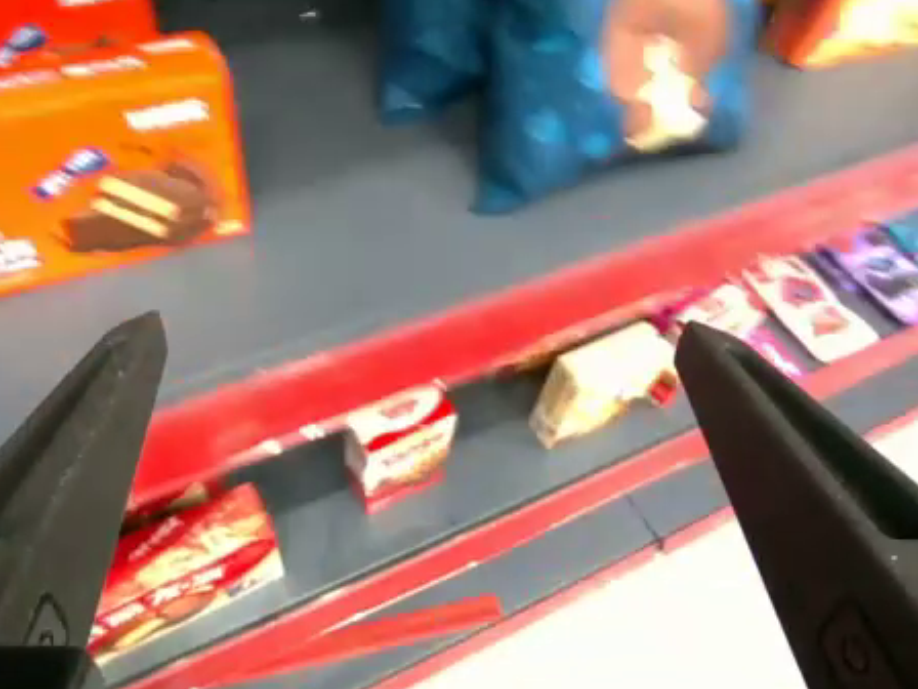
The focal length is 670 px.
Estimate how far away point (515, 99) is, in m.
0.376
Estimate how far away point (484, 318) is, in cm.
37.8
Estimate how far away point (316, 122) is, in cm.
46.3
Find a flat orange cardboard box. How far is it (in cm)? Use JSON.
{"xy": [23, 175], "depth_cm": 31.5}
